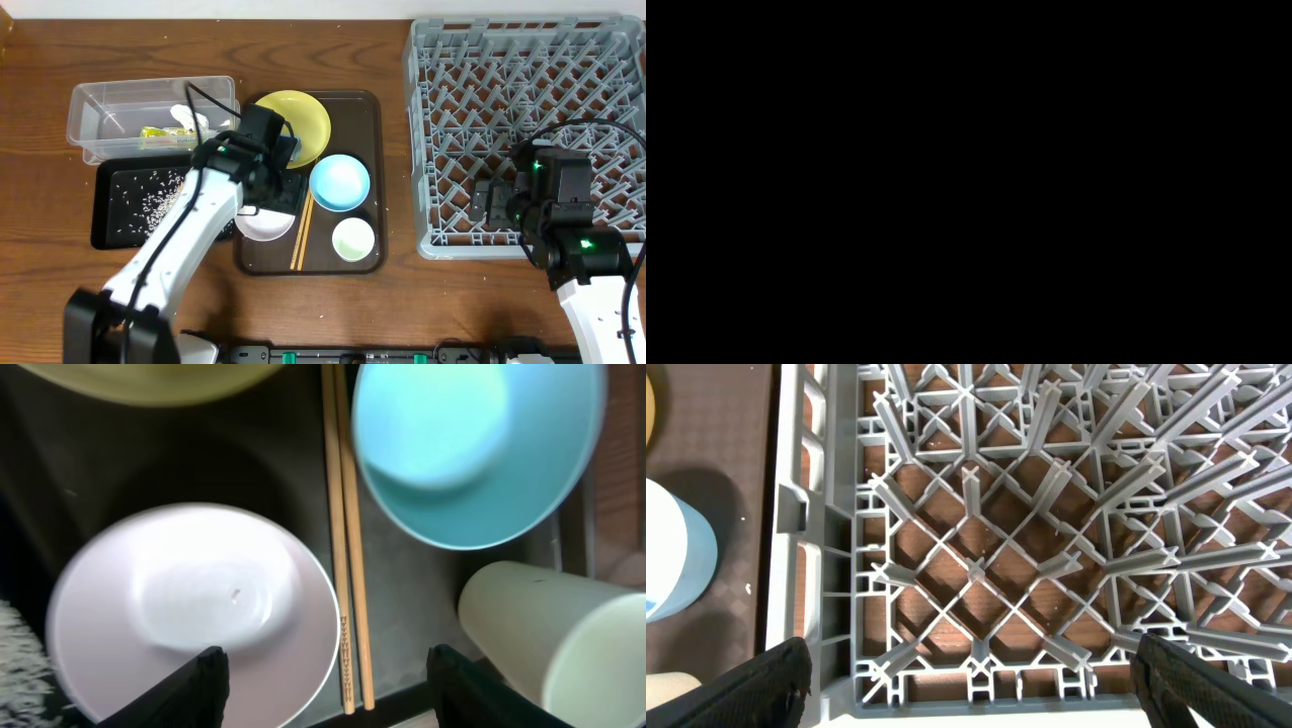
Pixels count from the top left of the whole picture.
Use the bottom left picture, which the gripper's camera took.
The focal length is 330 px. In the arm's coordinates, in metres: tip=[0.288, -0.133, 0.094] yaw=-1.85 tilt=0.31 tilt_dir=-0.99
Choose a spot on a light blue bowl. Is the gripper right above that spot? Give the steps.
Light blue bowl: pixel (474, 455)
Going straight down, the gripper lands at: (290, 572)
Error right in the picture ≈ 0.111 m
Error up in the picture ≈ 0.064 m
Picture right, in the arm's axes = (cos(yaw), sin(yaw)) = (cos(-1.85), sin(-1.85)) = (-0.276, -0.961)
Picture up, in the arm's axes = (-sin(yaw), cos(yaw)) = (0.961, -0.276)
Move = error right × picture right + error up × picture up = 0.111 × (-0.276, -0.961) + 0.064 × (0.961, -0.276) = (0.031, -0.124) m
Target = tip + move = (0.288, -0.133) + (0.031, -0.124) = (0.319, -0.257) m
Distance to move = √(0.031² + (-0.124)²) = 0.128 m
Lined up (within 0.02 m)? 0.128 ≥ 0.02, so no
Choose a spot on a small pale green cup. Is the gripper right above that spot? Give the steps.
Small pale green cup: pixel (550, 638)
Going straight down, the gripper lands at: (290, 572)
Error right in the picture ≈ 0.108 m
Error up in the picture ≈ -0.017 m
Picture right, in the arm's axes = (cos(yaw), sin(yaw)) = (cos(-1.85), sin(-1.85)) = (-0.276, -0.961)
Picture up, in the arm's axes = (-sin(yaw), cos(yaw)) = (0.961, -0.276)
Move = error right × picture right + error up × picture up = 0.108 × (-0.276, -0.961) + (-0.017) × (0.961, -0.276) = (-0.046, -0.099) m
Target = tip + move = (0.288, -0.133) + (-0.046, -0.099) = (0.242, -0.232) m
Distance to move = √((-0.046)² + (-0.099)²) = 0.109 m
Lined up (within 0.02 m)? 0.109 ≥ 0.02, so no
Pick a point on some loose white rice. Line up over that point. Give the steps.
Loose white rice: pixel (13, 657)
Going straight down, the gripper lands at: (290, 572)
Error right in the picture ≈ -0.148 m
Error up in the picture ≈ -0.043 m
Picture right, in the arm's axes = (cos(yaw), sin(yaw)) = (cos(-1.85), sin(-1.85)) = (-0.276, -0.961)
Picture up, in the arm's axes = (-sin(yaw), cos(yaw)) = (0.961, -0.276)
Move = error right × picture right + error up × picture up = -0.148 × (-0.276, -0.961) + (-0.043) × (0.961, -0.276) = (0.000, 0.154) m
Target = tip + move = (0.288, -0.133) + (0.000, 0.154) = (0.288, 0.021) m
Distance to move = √(0.000² + 0.154²) = 0.154 m
Lined up before the move (within 0.02 m)? 0.154 ≥ 0.02, so no
